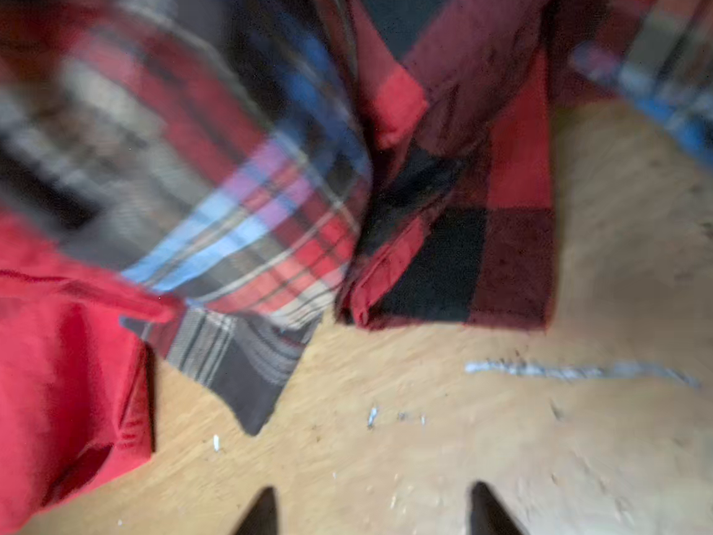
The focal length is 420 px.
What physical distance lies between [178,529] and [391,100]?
0.257 metres

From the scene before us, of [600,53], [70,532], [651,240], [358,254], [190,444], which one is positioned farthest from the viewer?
[70,532]

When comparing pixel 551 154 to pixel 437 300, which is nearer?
pixel 551 154

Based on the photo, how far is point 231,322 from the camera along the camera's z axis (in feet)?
0.630

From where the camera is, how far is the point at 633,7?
0.084 m

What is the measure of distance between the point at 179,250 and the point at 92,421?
23.1cm

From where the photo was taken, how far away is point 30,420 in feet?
0.807

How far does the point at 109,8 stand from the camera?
0.320ft

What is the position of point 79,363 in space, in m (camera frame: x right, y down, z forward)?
(-0.170, 0.055, 0.258)

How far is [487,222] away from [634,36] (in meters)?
0.056

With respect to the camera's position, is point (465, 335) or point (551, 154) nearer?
point (551, 154)

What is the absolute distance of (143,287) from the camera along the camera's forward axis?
0.380ft

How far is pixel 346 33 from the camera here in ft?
0.382

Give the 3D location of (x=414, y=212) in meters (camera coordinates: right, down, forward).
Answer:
(0.018, -0.016, 0.128)

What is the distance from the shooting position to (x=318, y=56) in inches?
4.42

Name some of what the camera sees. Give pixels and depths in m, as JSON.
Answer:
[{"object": "buffalo-check shirt", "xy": [470, 261], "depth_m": 0.131}]

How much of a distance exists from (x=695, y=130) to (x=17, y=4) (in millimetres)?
154

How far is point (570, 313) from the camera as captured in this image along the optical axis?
0.400 ft
